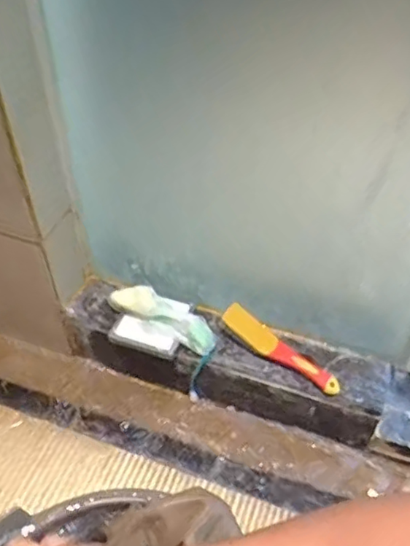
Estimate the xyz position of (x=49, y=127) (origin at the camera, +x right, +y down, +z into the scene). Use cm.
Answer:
(-16.2, -15.2, 58.2)

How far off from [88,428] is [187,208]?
0.320m

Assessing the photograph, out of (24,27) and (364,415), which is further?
(364,415)

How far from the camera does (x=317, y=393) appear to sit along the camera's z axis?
660mm

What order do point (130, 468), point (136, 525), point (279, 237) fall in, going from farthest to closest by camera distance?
point (130, 468), point (279, 237), point (136, 525)

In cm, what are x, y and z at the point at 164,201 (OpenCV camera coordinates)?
(-4.8, -8.5, 65.7)

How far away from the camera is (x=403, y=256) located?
55.9 cm

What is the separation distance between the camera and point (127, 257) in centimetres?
71.8

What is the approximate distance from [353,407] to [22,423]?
0.418 m

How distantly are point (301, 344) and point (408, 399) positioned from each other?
6.63 inches

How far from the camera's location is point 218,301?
72.0 cm

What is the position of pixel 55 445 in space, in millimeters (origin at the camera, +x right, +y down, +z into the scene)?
(-188, 216, 715)

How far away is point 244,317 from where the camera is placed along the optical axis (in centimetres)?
68.2

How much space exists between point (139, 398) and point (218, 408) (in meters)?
0.110

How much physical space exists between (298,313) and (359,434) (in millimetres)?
168

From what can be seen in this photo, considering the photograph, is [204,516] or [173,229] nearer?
[204,516]

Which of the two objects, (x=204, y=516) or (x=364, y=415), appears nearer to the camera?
(x=204, y=516)

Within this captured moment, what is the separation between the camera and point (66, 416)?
2.466 feet

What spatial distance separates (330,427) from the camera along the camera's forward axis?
711 mm

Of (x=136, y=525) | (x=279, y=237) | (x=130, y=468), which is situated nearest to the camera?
(x=136, y=525)

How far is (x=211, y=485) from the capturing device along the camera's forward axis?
68.3cm

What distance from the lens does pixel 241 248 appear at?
2.163ft

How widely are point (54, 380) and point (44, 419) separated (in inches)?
2.43
